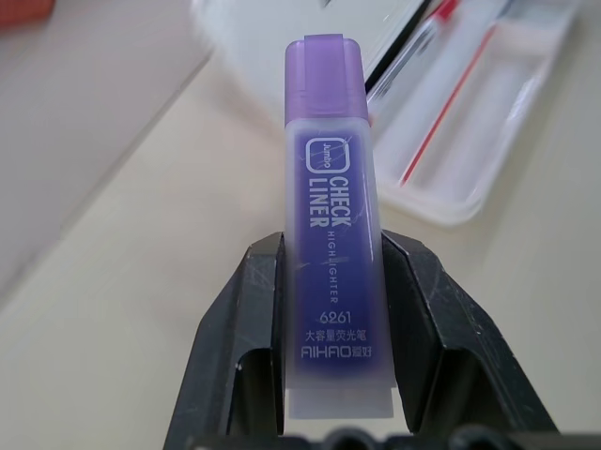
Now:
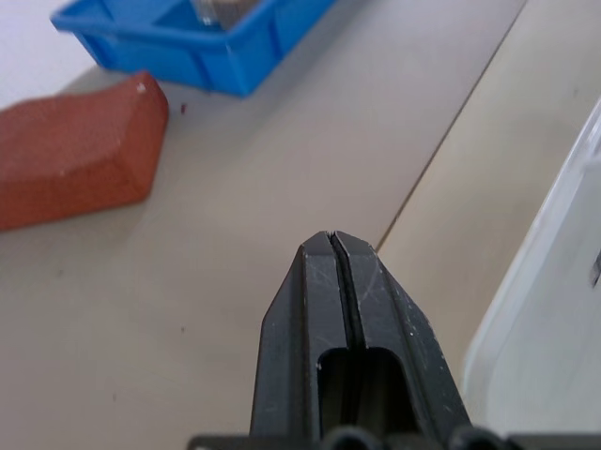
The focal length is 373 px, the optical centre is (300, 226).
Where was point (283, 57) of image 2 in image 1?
out of view
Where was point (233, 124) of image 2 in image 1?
out of view
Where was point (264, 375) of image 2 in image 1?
on the gripper
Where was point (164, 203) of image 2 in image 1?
[58, 50]
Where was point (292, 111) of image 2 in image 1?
out of view
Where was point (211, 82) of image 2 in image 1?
out of view
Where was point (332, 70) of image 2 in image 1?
out of view
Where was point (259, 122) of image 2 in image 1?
out of view
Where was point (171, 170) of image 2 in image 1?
[62, 26]
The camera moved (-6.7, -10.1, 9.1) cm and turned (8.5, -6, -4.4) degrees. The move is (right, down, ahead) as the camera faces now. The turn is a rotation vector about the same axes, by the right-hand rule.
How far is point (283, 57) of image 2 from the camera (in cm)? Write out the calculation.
Same point in image 1: out of view, so can't triangulate
Estimated depth: about 33.0 cm
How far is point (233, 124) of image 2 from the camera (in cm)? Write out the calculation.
Same point in image 1: out of view, so can't triangulate
Estimated depth: about 29.9 cm
